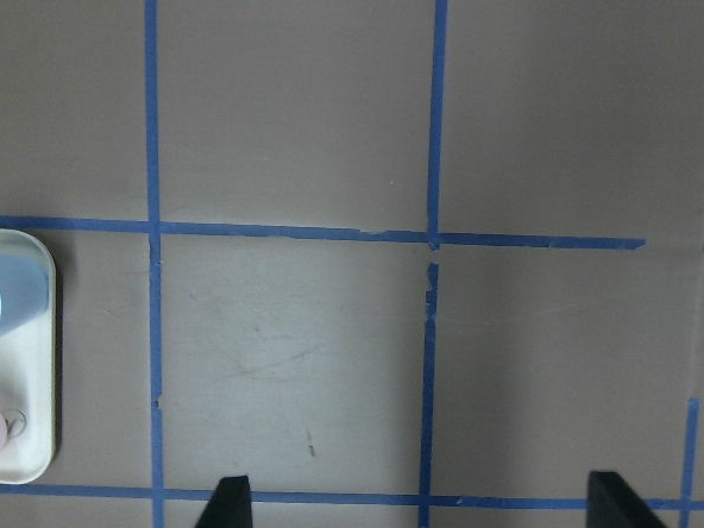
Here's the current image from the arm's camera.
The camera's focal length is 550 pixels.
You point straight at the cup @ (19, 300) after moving 28.7cm left and 1.8cm up.
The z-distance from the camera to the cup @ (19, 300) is 42.4cm.
